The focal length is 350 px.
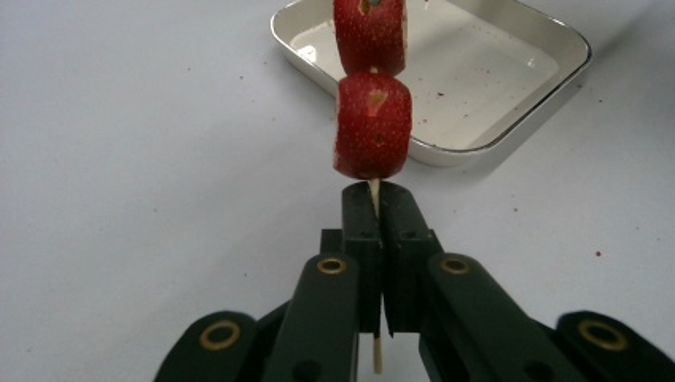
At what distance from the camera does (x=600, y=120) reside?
0.635 ft

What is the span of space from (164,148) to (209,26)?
10.8 cm

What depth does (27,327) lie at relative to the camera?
120 millimetres

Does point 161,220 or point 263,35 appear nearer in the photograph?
point 161,220

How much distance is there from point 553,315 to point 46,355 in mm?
180

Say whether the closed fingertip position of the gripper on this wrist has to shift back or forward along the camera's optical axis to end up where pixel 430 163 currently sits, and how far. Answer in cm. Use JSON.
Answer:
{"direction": "forward", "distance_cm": 5.0}

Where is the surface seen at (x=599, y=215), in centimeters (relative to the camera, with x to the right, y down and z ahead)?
(12.0, 1.1, 15.7)

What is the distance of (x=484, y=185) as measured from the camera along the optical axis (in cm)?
16.4

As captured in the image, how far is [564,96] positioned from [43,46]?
1.035 ft

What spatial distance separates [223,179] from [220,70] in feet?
0.262

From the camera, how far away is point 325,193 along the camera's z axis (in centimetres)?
15.7

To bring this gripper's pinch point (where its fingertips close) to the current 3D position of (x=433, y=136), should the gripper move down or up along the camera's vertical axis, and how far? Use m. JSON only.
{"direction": "up", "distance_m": 0.036}

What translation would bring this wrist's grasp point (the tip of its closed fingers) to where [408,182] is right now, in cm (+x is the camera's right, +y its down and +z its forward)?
(2.3, -1.2, 4.9)

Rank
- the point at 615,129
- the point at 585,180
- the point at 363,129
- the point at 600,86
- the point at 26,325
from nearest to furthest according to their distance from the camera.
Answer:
1. the point at 363,129
2. the point at 26,325
3. the point at 585,180
4. the point at 615,129
5. the point at 600,86

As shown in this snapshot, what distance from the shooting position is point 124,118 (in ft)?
0.585

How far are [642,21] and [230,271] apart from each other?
0.335m

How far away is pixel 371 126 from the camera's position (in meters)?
0.076

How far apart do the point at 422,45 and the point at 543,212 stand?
128mm

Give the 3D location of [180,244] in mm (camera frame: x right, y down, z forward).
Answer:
(-64, 22, 140)

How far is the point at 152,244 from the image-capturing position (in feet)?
0.458

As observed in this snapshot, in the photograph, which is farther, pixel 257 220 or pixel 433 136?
pixel 433 136

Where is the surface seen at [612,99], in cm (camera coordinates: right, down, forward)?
(16.4, -5.5, 20.4)

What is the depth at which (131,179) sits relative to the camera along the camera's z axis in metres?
0.157

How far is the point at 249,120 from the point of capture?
7.12 inches

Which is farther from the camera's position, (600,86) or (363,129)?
(600,86)

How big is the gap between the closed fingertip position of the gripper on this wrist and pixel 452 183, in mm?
68

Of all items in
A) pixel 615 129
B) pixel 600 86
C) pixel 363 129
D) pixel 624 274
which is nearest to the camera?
pixel 363 129
